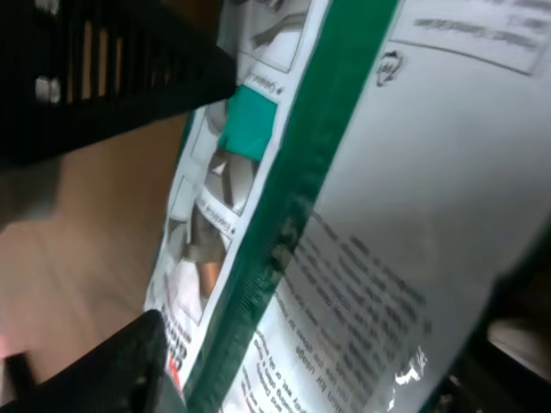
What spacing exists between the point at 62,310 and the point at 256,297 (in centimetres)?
25.0

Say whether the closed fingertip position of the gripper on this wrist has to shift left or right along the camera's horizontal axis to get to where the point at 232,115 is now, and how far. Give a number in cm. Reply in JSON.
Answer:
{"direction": "left", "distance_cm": 1.8}

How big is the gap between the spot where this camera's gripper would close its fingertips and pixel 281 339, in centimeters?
3.5

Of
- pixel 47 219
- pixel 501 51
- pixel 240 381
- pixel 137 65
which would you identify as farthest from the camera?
pixel 47 219

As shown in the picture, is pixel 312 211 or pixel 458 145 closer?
pixel 458 145

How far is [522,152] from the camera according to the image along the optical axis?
0.08 metres

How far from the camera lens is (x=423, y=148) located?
92mm

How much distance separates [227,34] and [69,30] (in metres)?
0.06

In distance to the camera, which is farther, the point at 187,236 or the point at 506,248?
the point at 187,236

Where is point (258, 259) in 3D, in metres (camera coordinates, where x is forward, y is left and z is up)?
(0.131, 0.006, -0.019)

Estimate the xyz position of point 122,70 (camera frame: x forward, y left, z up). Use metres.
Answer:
(0.106, 0.043, 0.038)

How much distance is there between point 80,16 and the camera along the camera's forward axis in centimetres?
9.7

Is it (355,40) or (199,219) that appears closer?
(355,40)

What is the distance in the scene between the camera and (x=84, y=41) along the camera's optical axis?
3.84 inches

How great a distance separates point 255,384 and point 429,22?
130 mm

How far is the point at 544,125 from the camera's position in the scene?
0.07 meters

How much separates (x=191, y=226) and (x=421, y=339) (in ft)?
0.32

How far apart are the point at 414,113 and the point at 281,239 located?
0.187ft

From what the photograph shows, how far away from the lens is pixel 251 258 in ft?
0.43

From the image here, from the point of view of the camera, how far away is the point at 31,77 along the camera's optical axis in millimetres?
89

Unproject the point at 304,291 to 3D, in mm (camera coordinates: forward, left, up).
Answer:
(120, -10, -28)

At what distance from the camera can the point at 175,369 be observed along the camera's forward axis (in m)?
0.16

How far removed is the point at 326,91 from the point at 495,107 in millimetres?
43

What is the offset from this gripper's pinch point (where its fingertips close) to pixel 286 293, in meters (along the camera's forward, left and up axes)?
(0.031, -0.001, 0.005)

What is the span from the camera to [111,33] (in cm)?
10.1

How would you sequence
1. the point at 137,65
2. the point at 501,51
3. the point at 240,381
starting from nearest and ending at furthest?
the point at 501,51 < the point at 137,65 < the point at 240,381

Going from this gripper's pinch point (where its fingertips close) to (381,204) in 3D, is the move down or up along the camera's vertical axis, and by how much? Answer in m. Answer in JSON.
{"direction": "up", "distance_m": 0.035}
